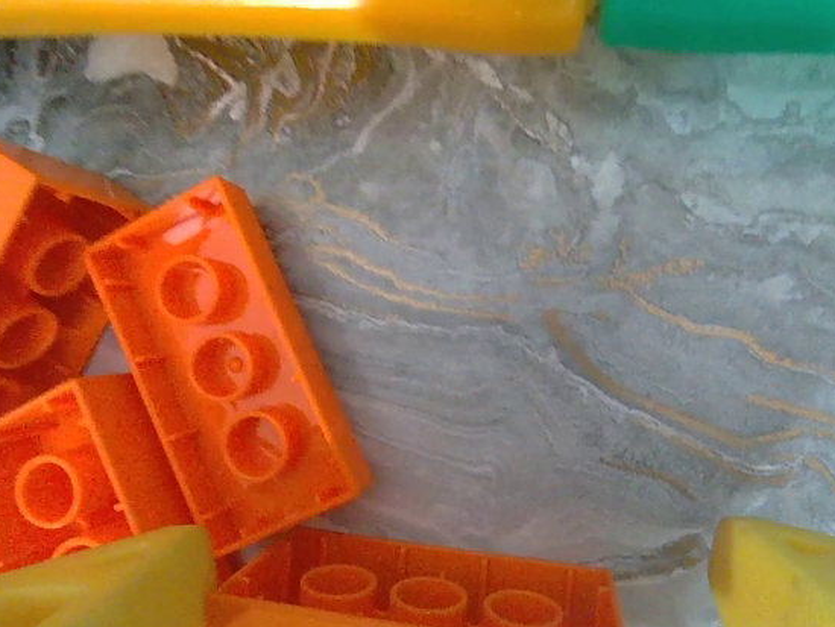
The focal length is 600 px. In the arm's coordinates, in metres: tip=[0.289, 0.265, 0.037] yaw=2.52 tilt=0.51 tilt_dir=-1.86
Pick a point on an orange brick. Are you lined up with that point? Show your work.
Orange brick: pixel (252, 428)
Where the gripper would land: (482, 514)
Gap right in the picture ≈ -0.041 m
Gap up in the picture ≈ 0.018 m
Picture right, in the arm's axes = (cos(yaw), sin(yaw)) = (cos(2.52), sin(2.52)) = (-0.813, 0.582)
Picture up, in the arm's axes = (-sin(yaw), cos(yaw)) = (-0.582, -0.813)
Move = gap right · picture right + gap up · picture up = -0.041 · (-0.813, 0.582) + 0.018 · (-0.582, -0.813) = (0.023, -0.038) m
New position = tip + move = (0.289, 0.265) + (0.023, -0.038) = (0.312, 0.227) m
Distance to move = √(0.023² + (-0.038)²) = 0.044 m
Lined up (within 0.02 m)? 0.044 ≥ 0.02, so no
